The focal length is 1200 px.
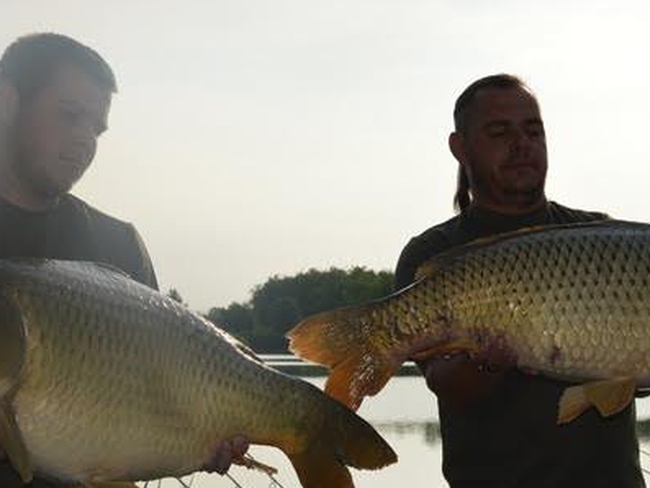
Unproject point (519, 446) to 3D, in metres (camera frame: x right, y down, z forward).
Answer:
(0.37, 0.38, 2.25)

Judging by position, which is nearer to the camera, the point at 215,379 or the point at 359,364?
the point at 215,379

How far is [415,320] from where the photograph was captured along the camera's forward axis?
2226mm

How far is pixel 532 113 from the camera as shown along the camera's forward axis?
7.98ft

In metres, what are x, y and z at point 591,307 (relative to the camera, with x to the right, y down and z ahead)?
(0.47, 0.11, 2.11)

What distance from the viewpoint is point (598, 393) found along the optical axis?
207cm

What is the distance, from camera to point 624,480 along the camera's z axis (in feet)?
7.28

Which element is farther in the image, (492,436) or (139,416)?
(492,436)

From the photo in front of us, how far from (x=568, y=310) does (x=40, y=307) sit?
94 cm

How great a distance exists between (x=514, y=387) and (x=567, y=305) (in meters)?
0.28

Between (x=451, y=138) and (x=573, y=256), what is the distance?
572 mm

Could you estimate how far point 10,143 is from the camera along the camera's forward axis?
2.00 m

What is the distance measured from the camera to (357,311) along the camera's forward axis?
2230 millimetres

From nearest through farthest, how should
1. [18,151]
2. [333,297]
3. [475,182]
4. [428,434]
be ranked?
[18,151], [475,182], [428,434], [333,297]

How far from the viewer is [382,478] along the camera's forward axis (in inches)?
478

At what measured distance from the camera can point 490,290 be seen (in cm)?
216

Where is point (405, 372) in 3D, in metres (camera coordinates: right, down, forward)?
(2.46, 3.94, 36.64)

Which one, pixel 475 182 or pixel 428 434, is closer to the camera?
pixel 475 182

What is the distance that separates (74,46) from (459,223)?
0.91 m

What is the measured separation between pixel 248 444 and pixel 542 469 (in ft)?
2.28

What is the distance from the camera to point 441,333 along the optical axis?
2.21 m

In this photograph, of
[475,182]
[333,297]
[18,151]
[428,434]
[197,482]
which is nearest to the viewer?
[18,151]
